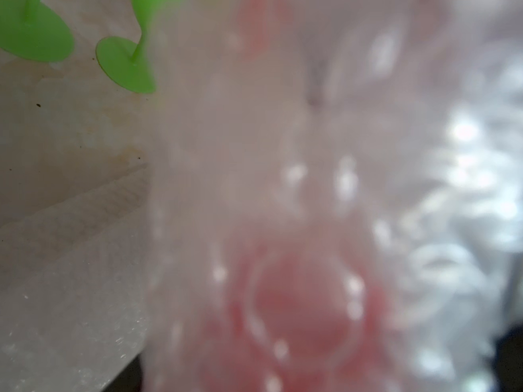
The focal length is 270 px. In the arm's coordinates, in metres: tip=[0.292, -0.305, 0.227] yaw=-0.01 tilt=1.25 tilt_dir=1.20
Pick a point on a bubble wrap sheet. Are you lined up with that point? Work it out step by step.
Bubble wrap sheet: at (21, 319)
Going straight down, the gripper lands at: (93, 363)
Gap right in the picture ≈ -0.054 m
Gap up in the picture ≈ 0.022 m
Picture right, in the arm's axes = (cos(yaw), sin(yaw)) = (cos(-0.01), sin(-0.01)) = (1.000, -0.010)
Picture up, in the arm's axes = (-sin(yaw), cos(yaw)) = (0.010, 1.000)
Move = gap right · picture right + gap up · picture up = -0.054 · (1.000, -0.010) + 0.022 · (0.010, 1.000) = (-0.054, 0.023) m
Goal = tip + move = (0.292, -0.305) + (-0.054, 0.023) = (0.238, -0.282) m
Distance to move = √((-0.054)² + 0.023²) = 0.059 m
Lined up (within 0.02 m)? 0.059 ≥ 0.02, so no
